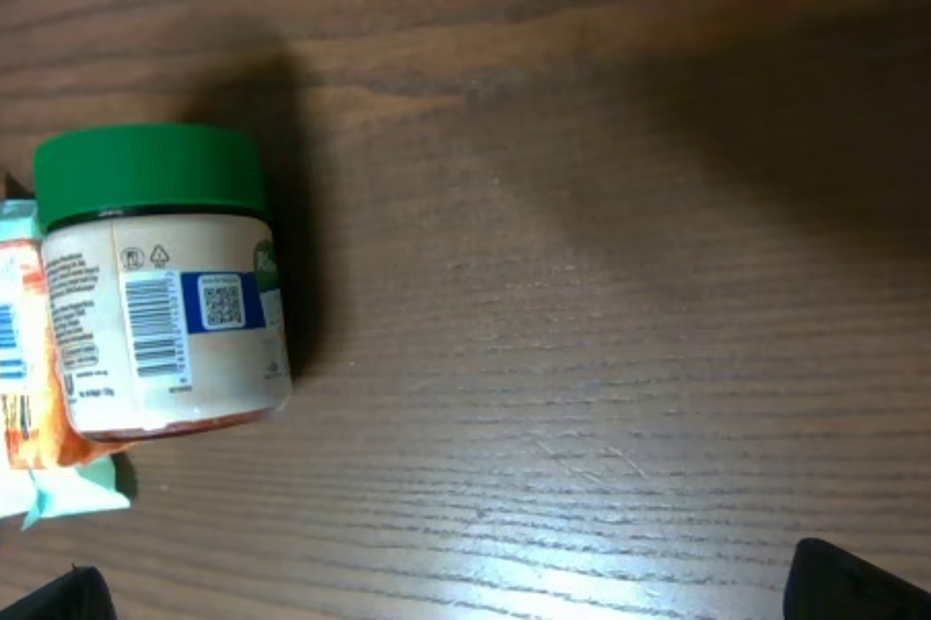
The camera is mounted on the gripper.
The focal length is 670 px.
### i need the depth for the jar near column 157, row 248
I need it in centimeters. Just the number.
18.0

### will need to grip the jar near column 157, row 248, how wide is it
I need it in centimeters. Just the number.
6.2

